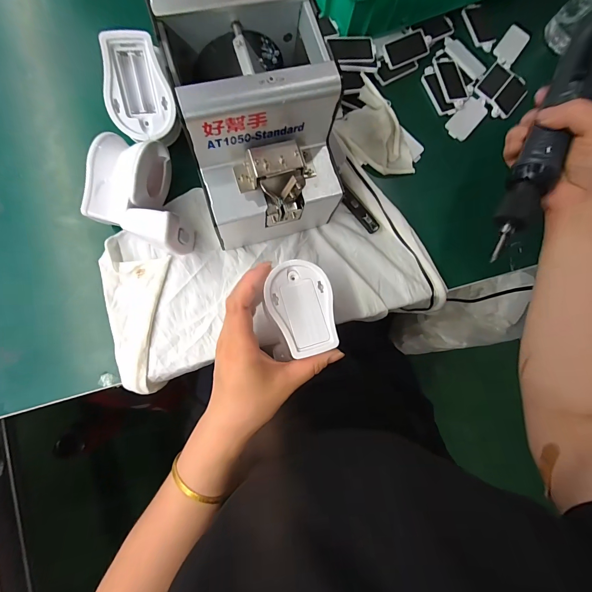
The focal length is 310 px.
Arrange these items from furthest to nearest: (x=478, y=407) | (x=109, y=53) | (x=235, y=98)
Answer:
(x=478, y=407) > (x=109, y=53) > (x=235, y=98)

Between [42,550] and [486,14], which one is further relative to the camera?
[42,550]

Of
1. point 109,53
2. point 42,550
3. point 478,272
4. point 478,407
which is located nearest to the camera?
point 109,53

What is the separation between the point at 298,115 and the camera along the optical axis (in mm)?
256

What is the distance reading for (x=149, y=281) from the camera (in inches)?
13.11

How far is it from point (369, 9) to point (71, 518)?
1.095 metres

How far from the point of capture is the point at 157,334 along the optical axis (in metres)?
0.332

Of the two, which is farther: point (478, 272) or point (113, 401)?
point (113, 401)

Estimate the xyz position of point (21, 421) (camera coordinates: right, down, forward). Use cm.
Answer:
(-59.6, 27.3, 67.4)

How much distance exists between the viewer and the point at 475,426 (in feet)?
3.487

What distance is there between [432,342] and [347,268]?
66.2cm

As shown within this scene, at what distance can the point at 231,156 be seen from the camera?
28.7 centimetres

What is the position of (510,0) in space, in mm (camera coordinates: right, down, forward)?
(303, -417, 438)

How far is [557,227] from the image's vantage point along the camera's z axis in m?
0.303

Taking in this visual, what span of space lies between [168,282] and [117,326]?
68 mm

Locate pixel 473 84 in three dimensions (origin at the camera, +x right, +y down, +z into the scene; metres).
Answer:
(0.241, -0.285, 0.420)

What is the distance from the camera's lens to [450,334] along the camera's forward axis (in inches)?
33.56

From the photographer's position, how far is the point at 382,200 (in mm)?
372

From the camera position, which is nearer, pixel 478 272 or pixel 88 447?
pixel 478 272

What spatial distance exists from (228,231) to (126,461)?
0.759 meters

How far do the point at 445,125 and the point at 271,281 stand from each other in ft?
1.087

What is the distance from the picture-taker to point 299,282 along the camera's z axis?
0.293 m

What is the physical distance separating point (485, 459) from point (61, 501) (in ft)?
4.011
